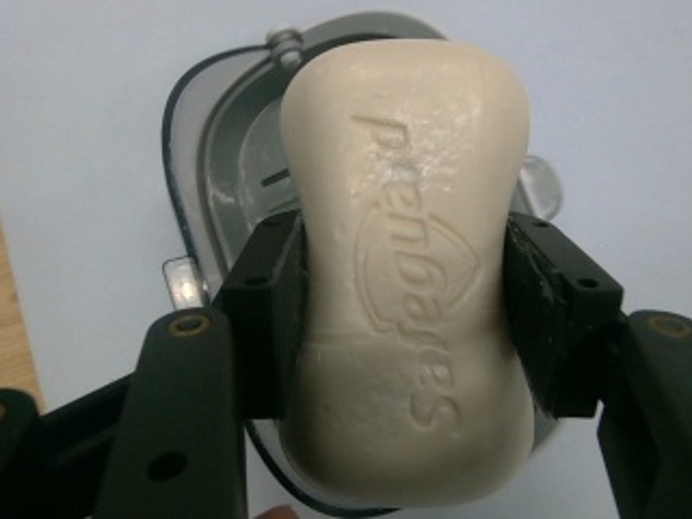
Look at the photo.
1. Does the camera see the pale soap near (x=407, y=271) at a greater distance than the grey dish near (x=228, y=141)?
No
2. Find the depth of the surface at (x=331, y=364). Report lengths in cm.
8 centimeters
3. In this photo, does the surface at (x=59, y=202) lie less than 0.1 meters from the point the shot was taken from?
No
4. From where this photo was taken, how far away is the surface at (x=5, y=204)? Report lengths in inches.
7 inches
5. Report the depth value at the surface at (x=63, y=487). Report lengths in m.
0.06 meters
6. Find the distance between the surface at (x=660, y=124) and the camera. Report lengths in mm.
166 millimeters
